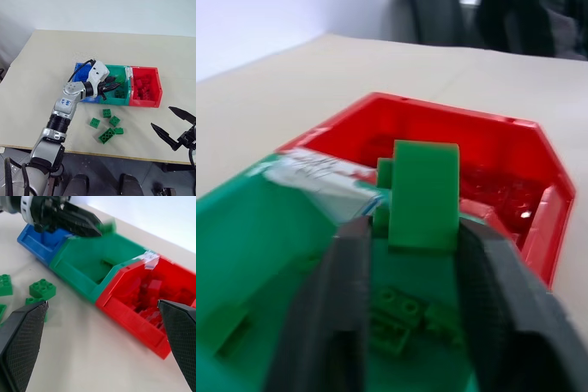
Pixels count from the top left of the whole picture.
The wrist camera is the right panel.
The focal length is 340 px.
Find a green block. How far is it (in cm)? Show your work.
Location: (423, 196)
Endpoints: (422, 248), (428, 142)
Apparent size = sqrt((428 - 422)**2 + (248 - 142)**2) = 106 px
Actual size ~ 3.1 cm
Depth = focal length * actual size / apparent size = 340 * 3.1 / 106 = 9.9 cm
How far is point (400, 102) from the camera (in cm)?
28.2
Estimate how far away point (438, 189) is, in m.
0.095
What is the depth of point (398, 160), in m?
0.097
